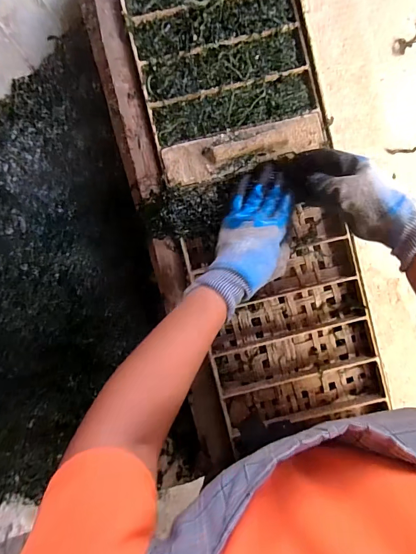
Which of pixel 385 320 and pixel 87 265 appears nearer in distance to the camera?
pixel 385 320

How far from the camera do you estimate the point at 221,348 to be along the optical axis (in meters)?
0.533

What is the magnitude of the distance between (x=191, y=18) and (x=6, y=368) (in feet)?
1.803

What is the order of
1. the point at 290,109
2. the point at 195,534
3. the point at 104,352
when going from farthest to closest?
the point at 104,352 > the point at 290,109 > the point at 195,534

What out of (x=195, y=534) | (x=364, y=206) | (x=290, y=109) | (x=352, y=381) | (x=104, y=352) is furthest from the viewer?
(x=104, y=352)

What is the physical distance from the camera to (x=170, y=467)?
63.1cm

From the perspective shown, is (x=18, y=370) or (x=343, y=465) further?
(x=18, y=370)

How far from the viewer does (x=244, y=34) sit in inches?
19.00

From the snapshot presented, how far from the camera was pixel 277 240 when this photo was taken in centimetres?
44.1

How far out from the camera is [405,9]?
456 millimetres

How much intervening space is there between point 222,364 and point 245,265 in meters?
0.187

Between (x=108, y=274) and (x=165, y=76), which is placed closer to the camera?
(x=165, y=76)

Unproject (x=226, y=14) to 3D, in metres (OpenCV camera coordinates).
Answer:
(0.025, -0.360, 0.479)

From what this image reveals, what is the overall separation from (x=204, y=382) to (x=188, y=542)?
30.3 cm

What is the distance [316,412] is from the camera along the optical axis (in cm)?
55.0

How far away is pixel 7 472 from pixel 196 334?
47.1 centimetres

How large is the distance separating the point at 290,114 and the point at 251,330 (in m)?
0.313

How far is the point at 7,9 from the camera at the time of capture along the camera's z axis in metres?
0.589

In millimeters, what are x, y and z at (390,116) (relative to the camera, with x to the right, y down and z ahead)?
(252, -221, 475)

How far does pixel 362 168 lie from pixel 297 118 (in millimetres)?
142

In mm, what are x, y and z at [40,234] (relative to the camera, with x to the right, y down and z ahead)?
(-279, -73, 633)

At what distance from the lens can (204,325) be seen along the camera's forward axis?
15.58 inches

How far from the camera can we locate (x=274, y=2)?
47.3 cm
